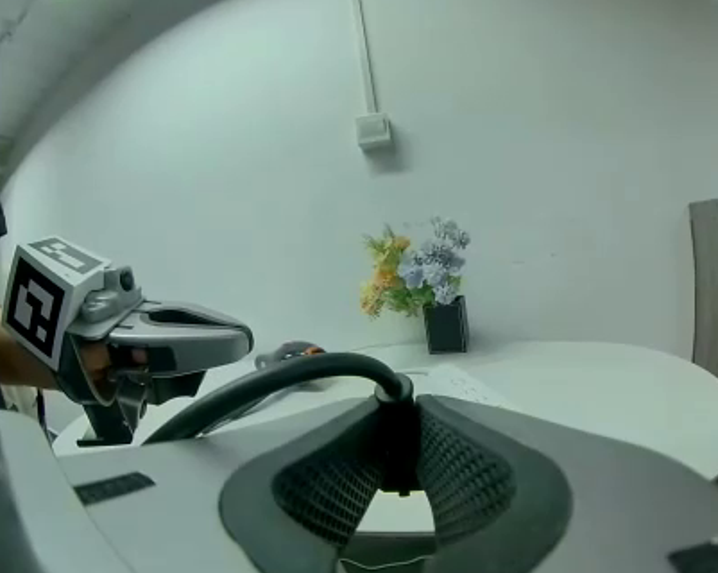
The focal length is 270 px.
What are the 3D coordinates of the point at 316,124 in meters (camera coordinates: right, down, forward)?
(-0.140, -0.475, 0.722)

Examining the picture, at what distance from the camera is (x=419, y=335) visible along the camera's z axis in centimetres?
73.4

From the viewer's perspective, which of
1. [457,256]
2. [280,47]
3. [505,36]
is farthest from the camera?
[280,47]

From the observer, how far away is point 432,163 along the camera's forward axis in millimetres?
670

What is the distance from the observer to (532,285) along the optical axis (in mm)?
654

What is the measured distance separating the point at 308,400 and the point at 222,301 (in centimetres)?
50.6

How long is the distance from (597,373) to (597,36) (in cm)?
110.3

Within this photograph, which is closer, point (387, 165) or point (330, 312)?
point (387, 165)

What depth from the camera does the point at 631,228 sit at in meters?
0.560

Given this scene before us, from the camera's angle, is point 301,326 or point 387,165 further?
point 301,326

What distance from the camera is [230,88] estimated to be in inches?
30.39

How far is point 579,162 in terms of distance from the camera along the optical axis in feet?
1.885

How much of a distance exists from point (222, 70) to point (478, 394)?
48.25 inches

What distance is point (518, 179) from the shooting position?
62.5 centimetres

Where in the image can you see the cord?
[260, 384]

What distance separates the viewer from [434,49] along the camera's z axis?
618 millimetres

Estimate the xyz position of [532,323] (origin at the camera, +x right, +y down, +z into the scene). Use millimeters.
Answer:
(483, 113, 666)

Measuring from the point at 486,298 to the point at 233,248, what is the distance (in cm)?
76.8
